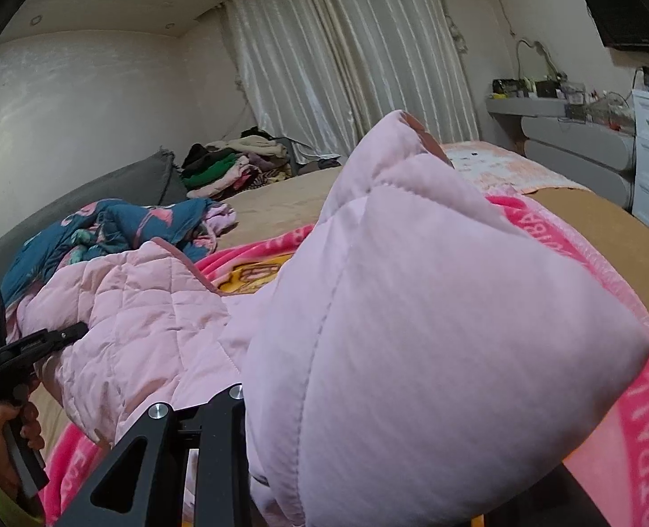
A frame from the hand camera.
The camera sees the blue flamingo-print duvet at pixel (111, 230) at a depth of 0.72 metres.
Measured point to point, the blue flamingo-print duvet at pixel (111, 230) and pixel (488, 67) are 3.07 metres apart.
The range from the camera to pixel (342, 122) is 2.32 metres.
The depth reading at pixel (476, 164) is 0.86 metres.
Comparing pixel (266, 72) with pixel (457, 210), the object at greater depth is pixel (266, 72).
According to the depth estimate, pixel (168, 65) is 2.01 metres from the camera.
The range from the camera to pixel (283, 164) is 2.39 metres.
